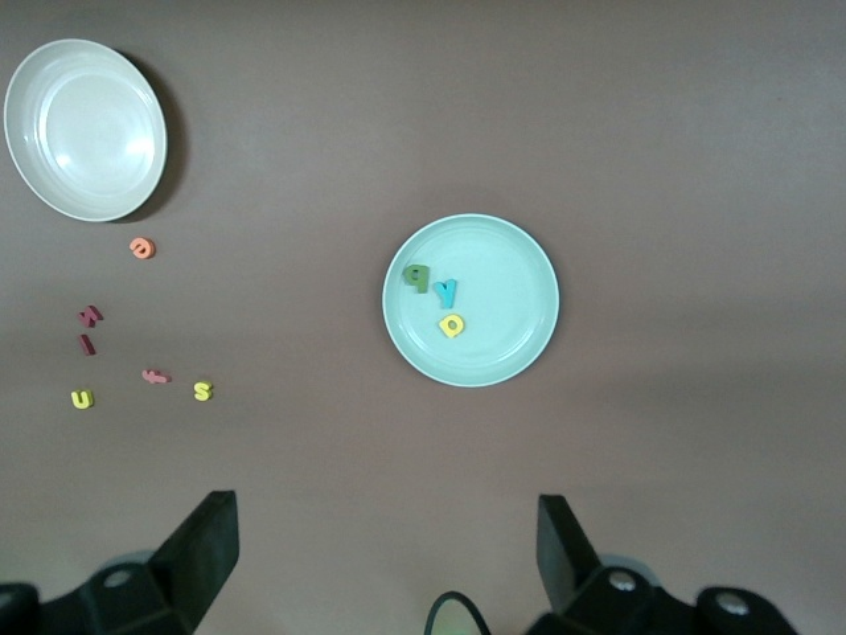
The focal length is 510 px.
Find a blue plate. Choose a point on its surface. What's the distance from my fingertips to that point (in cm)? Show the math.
Where the fingertips would meet: pixel (392, 506), depth ≈ 16.4 cm
Blue plate: pixel (473, 343), depth ≈ 61.2 cm
Ahead = object depth − fingertip depth = 61.2 − 16.4 = 44.8 cm
Right of the fingertips ≈ 6.7 cm
Down from the fingertips ≈ -3.2 cm
Distance = √(ahead² + right² + down²) = √(44.8² + 6.7² + (-3.2)²) = 45.4 cm
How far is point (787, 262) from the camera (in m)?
0.557
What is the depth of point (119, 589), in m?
0.102
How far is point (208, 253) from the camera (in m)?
0.627
